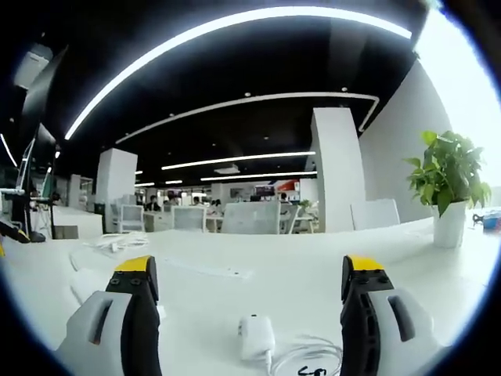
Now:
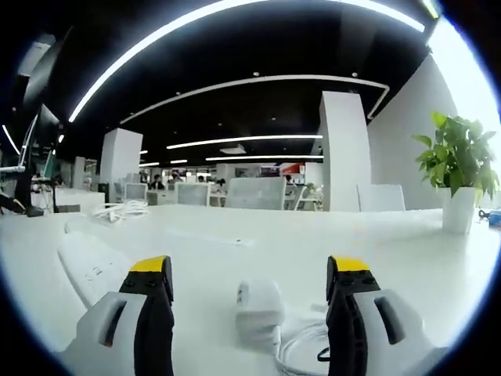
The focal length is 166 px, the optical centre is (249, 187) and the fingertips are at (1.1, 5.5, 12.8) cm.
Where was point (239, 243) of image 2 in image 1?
[237, 275]
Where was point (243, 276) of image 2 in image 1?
[241, 312]
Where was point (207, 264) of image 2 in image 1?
[209, 299]
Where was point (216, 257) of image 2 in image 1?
[216, 291]
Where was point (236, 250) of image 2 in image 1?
[233, 283]
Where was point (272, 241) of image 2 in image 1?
[267, 272]
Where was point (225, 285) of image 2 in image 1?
[226, 319]
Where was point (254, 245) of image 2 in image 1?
[252, 277]
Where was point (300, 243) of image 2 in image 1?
[294, 272]
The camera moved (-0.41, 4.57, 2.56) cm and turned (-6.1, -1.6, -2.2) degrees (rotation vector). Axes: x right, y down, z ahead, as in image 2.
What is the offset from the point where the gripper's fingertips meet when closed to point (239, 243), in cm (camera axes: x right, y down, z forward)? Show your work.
In image 1: (237, 275)
Lens distortion: too large to triangulate
Depth by eye ≈ 34.2 cm
Right of the camera ≈ -2.0 cm
Down from the camera ≈ 11.9 cm
Offset = (right, down, depth) − fingertips = (-2.0, 11.9, 34.2) − (1.1, 5.5, 12.8) = (-3.1, 6.4, 21.4) cm
Between the fingers? no
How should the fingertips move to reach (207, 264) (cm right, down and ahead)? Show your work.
In image 1: (209, 299)
Lens distortion: too large to triangulate
Depth by eye ≈ 23.0 cm
Right of the camera ≈ -6.5 cm
Down from the camera ≈ 11.8 cm
Offset = (right, down, depth) − fingertips = (-6.5, 11.8, 23.0) − (1.1, 5.5, 12.8) = (-7.6, 6.3, 10.2) cm
Between the fingers? no
